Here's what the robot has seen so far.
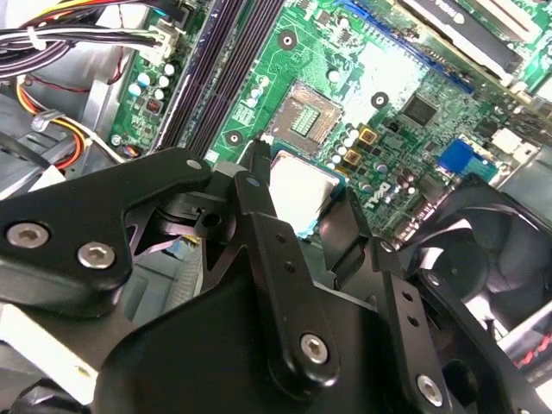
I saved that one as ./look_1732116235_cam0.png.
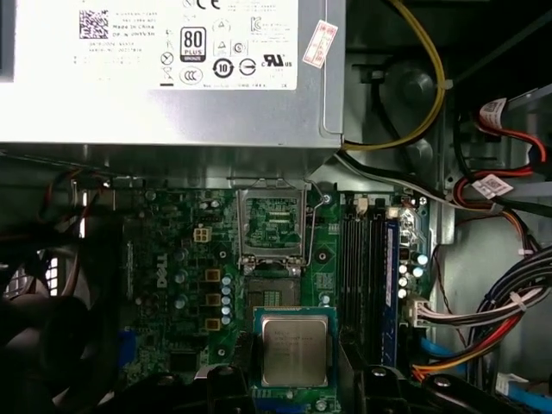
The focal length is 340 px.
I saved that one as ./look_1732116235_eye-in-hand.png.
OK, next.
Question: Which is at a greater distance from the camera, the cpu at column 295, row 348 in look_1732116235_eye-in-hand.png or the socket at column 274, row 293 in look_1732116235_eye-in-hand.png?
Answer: the socket

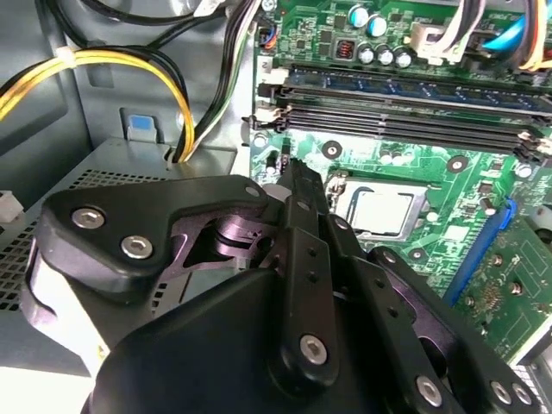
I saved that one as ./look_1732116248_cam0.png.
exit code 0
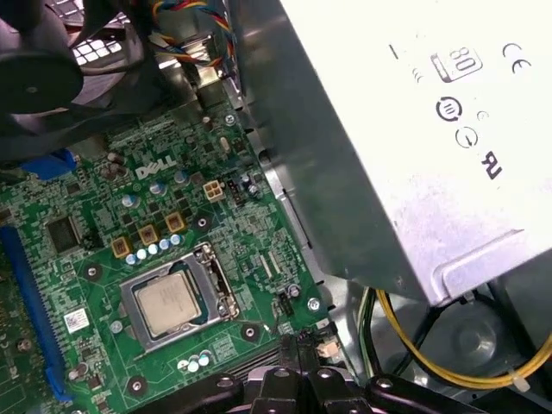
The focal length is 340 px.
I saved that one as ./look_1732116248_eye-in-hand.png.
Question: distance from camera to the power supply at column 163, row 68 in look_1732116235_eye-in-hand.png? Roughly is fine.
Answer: 12 centimeters

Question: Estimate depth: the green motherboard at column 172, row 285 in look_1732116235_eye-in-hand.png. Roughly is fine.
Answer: 26 centimeters

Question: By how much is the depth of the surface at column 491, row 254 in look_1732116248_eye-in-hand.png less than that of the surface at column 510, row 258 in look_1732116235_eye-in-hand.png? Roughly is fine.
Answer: 19 centimeters

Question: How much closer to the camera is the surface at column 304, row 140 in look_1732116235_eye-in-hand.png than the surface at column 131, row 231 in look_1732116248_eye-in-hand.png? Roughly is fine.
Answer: 10 centimeters

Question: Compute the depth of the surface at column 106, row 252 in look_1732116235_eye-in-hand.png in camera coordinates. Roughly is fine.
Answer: 20 centimeters

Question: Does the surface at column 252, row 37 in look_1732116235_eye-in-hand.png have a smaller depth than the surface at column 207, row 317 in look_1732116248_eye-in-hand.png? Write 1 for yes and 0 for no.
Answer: 1

